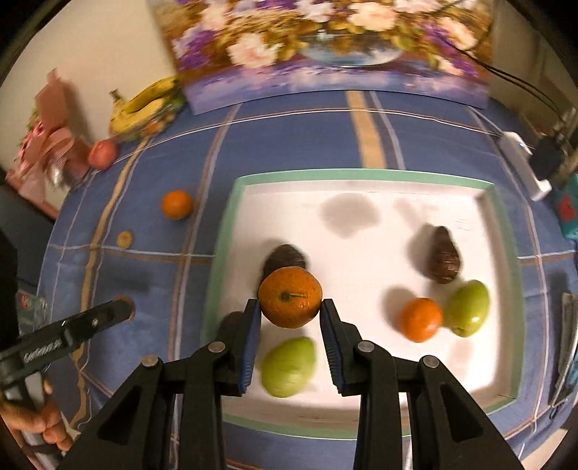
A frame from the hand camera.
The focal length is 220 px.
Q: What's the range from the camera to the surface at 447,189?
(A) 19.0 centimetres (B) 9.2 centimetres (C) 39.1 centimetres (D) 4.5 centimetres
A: (A) 19.0 centimetres
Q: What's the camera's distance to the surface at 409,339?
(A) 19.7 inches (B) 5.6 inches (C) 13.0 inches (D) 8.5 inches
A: (B) 5.6 inches
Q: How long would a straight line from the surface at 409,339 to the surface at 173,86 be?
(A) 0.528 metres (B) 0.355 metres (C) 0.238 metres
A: (A) 0.528 metres
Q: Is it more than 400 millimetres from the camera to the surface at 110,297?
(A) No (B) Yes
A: (A) No
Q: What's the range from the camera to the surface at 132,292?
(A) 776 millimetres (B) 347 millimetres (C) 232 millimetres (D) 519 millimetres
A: (C) 232 millimetres
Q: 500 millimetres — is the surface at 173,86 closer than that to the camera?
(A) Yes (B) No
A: (A) Yes
